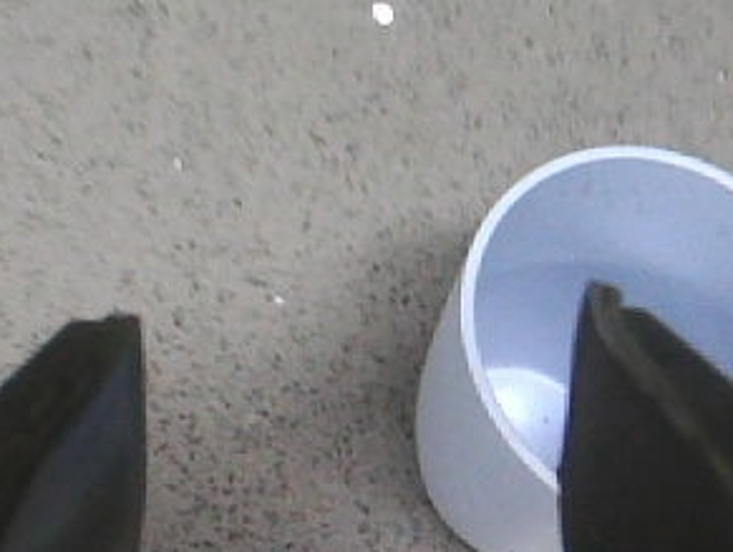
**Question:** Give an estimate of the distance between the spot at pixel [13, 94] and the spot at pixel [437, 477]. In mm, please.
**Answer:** 164 mm

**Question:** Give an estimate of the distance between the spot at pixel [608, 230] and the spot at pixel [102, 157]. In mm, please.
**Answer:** 150 mm

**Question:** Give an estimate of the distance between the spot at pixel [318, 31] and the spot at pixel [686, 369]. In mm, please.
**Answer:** 289 mm

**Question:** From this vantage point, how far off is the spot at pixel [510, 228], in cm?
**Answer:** 26.1 cm

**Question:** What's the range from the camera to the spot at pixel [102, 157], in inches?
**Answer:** 13.9 in

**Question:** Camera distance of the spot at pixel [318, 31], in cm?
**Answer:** 38.0 cm

